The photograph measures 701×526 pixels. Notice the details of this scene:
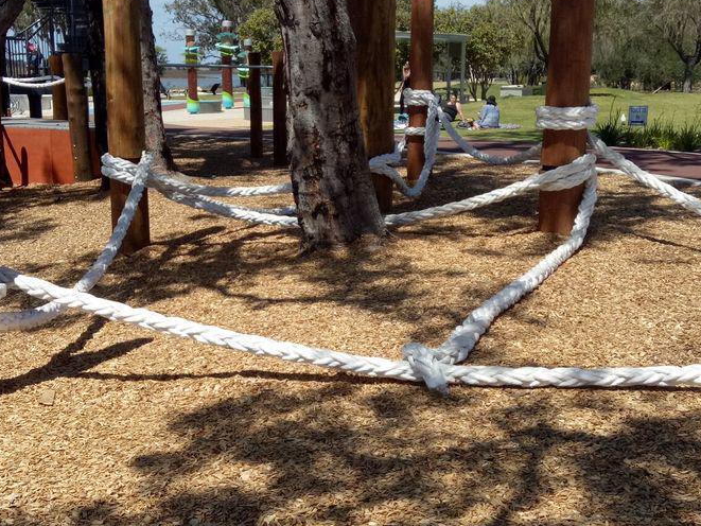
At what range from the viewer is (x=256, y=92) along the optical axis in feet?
38.3

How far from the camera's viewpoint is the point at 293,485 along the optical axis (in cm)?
311

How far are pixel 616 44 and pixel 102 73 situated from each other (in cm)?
3540

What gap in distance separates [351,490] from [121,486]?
826mm

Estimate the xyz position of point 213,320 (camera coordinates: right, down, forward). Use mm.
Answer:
(-734, 312, 4853)

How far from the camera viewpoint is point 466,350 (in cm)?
400

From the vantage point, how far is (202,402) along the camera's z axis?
3.86 m

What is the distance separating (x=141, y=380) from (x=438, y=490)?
1.73m

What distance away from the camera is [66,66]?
973cm

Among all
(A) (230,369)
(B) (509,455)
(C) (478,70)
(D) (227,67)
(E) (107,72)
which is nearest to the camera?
(B) (509,455)

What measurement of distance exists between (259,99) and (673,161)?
17.7ft

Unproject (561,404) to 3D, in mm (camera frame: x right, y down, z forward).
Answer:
(865, 581, 3678)

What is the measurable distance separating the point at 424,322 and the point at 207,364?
3.62ft

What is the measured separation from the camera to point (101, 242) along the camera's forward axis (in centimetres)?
708

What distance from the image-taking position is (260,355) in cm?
405

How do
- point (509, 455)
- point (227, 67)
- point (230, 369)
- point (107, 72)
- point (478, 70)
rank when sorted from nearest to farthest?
point (509, 455) < point (230, 369) < point (107, 72) < point (227, 67) < point (478, 70)

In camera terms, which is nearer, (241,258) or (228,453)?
(228,453)

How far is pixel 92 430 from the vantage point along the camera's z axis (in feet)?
12.1

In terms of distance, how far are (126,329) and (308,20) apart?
7.04ft

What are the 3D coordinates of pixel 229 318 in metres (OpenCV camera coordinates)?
(-0.65, 0.30, 4.86)

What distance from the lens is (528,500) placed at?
293 cm

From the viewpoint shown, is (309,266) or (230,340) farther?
(309,266)

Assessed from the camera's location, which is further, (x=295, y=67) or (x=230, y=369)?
(x=295, y=67)
